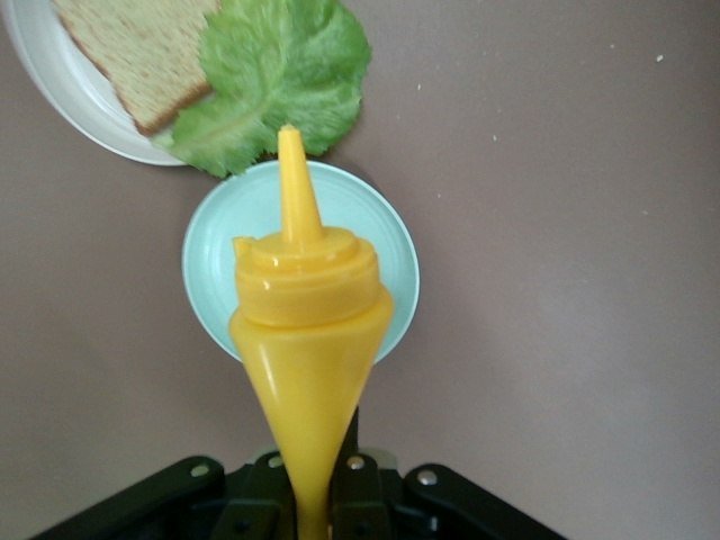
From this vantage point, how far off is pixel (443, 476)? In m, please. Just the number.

0.109

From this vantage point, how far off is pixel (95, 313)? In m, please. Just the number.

0.417

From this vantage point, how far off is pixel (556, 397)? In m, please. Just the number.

0.422

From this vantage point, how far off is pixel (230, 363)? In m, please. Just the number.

0.430

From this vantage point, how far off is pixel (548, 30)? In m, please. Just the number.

0.312

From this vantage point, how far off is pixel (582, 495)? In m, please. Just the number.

0.464

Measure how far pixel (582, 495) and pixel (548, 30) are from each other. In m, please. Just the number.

0.454

